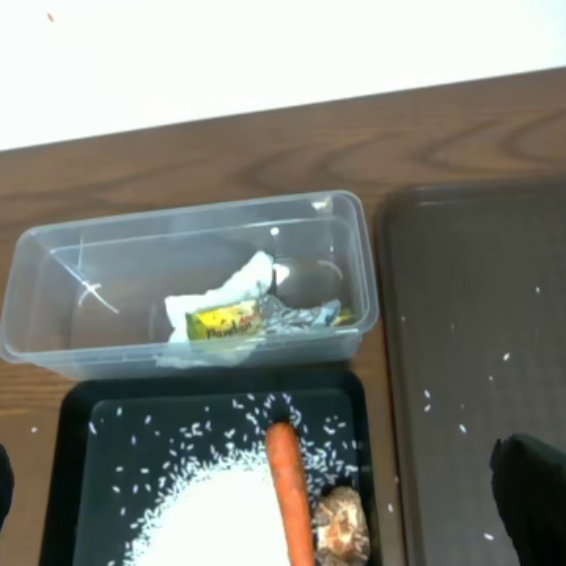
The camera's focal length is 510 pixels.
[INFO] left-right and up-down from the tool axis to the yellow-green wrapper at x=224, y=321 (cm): left: 2.6 and down: 16.5
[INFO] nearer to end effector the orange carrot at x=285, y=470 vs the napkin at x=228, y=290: orange carrot
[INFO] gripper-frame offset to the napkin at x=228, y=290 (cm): left: 2.3, down: 15.5 and forward: 37.8
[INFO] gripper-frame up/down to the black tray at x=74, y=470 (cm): down: 28.1
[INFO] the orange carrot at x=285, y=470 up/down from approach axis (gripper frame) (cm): down: 24.8
